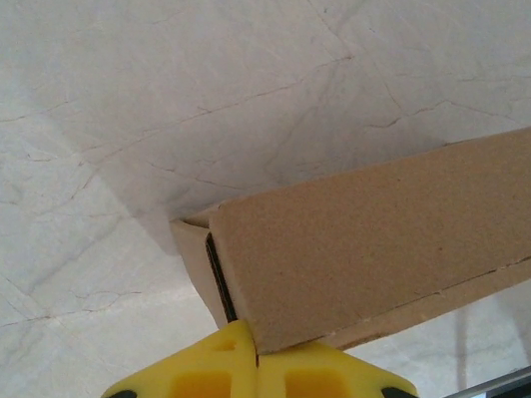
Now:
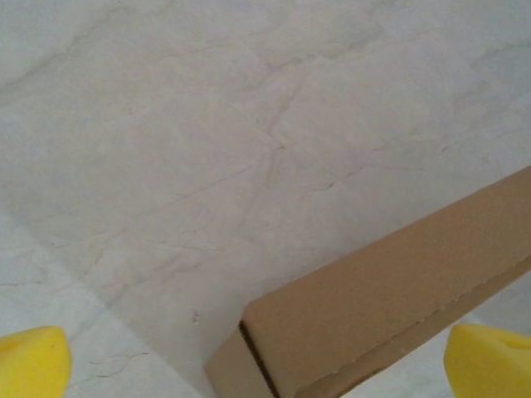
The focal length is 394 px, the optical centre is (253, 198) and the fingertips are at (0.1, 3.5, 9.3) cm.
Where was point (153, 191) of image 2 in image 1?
[166, 98]
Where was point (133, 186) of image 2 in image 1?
[140, 87]
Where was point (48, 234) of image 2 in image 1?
[22, 142]
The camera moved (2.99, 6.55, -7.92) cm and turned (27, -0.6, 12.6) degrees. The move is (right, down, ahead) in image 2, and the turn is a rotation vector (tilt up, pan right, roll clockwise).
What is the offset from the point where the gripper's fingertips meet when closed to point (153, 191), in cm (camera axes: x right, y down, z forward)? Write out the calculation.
Match in image 1: (166, 98)
Lens distortion: small
Without the rotation = (166, 98) rotated by (-27, 0.6, -12.6) degrees = (171, 307)
Disparity in y = 307 - 191 = 116 px
Pixels from centre = 307 - 198 = 109 px
Depth = (focal length * move down - pixels from centre * move ahead) / disparity = (394 * 6.55 - 109 * (-7.92)) / 116 = (2580.7 - (-863.28)) / 116 = 3443.98 / 116 = 29.7 cm
Right of the camera = (x - centre x) * depth / focal length = (153 - 253) * 29.7 / 394 = -7.5 cm
Down from the camera = (y - centre y) * depth / focal length = (191 - 198) * 29.7 / 394 = -0.5 cm
From the fingertips = (right, down, depth) - fingertips = (-7.5, -0.5, 29.7) - (0.1, 3.5, 9.3) = (-7.6, -4.0, 20.4) cm
Between the fingers? no
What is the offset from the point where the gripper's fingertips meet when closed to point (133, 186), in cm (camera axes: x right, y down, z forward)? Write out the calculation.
Match in image 1: (140, 87)
Lens distortion: small
Without the rotation = (140, 87) rotated by (-27, 0.6, -12.6) degrees = (144, 302)
Disparity in y = 302 - 186 = 116 px
Pixels from centre = 302 - 198 = 104 px
Depth = (focal length * move down - pixels from centre * move ahead) / disparity = (394 * 6.55 - 104 * (-7.92)) / 116 = (2580.7 - (-823.68)) / 116 = 3404.38 / 116 = 29.3 cm
Right of the camera = (x - centre x) * depth / focal length = (133 - 253) * 29.3 / 394 = -8.9 cm
Down from the camera = (y - centre y) * depth / focal length = (186 - 198) * 29.3 / 394 = -0.9 cm
From the fingertips = (right, down, depth) - fingertips = (-8.9, -0.9, 29.3) - (0.1, 3.5, 9.3) = (-9.0, -4.4, 20.0) cm
Between the fingers? no
